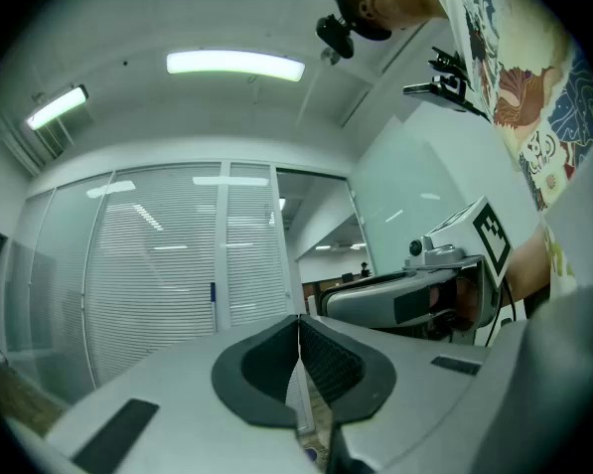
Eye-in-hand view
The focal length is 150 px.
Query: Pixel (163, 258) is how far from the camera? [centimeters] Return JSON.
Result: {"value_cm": 84}
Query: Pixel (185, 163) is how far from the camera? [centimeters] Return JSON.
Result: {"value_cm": 115}
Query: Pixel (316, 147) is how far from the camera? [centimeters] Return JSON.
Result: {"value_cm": 184}
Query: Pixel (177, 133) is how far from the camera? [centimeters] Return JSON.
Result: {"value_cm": 127}
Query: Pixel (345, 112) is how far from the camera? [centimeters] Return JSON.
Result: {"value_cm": 204}
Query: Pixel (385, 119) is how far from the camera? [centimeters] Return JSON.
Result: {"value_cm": 149}
